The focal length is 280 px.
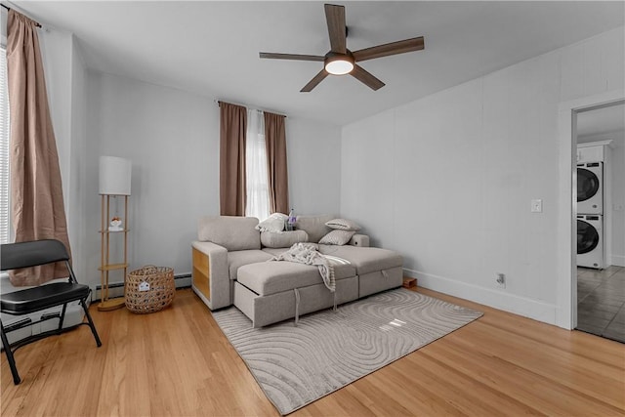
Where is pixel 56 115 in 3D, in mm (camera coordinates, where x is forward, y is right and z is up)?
(2387, -2222, 804)

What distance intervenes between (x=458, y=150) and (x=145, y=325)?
3.81 metres

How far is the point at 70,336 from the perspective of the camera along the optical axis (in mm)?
2234

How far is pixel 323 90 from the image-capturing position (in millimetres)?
3482

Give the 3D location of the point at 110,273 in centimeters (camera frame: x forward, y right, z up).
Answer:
(313, -229, -74)

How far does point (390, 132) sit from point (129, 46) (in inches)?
131

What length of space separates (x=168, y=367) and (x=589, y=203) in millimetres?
7080

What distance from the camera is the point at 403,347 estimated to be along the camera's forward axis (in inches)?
83.7

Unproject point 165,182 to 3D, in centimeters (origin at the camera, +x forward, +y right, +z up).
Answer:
(348, -186, 33)

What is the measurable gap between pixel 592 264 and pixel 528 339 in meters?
4.19

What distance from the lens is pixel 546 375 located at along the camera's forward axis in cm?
180

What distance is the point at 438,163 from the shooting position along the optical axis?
3551 mm

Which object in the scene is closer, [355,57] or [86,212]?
[355,57]

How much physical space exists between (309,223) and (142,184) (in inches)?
89.2

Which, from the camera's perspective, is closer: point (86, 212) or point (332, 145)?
point (86, 212)

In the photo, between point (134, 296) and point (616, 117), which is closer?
point (134, 296)

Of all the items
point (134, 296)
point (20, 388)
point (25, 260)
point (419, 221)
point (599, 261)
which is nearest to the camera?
point (20, 388)

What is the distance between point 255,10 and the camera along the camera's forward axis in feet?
6.76

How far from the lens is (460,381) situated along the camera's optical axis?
5.66 feet

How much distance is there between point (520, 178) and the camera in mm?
2836

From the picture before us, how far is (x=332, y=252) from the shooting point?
3.61 metres

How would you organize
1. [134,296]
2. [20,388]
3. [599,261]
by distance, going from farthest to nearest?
[599,261]
[134,296]
[20,388]

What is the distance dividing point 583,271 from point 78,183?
7571 mm
